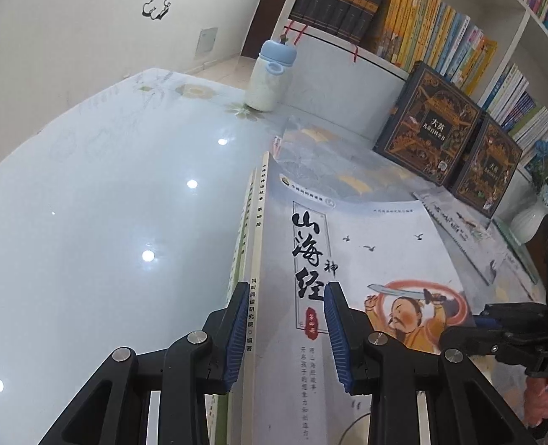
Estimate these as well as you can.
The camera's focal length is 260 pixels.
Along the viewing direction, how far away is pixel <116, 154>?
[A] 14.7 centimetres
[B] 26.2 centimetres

[B] 26.2 centimetres

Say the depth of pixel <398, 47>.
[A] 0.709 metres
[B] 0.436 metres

[B] 0.436 metres

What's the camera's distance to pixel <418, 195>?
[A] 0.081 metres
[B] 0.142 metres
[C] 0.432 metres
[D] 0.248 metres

[C] 0.432 metres

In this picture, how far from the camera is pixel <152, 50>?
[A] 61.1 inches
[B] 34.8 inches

[A] 61.1 inches

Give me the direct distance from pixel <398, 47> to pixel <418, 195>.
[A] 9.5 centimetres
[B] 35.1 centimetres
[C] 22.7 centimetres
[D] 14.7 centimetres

[B] 35.1 centimetres

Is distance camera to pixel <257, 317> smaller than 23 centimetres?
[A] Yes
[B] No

[A] Yes

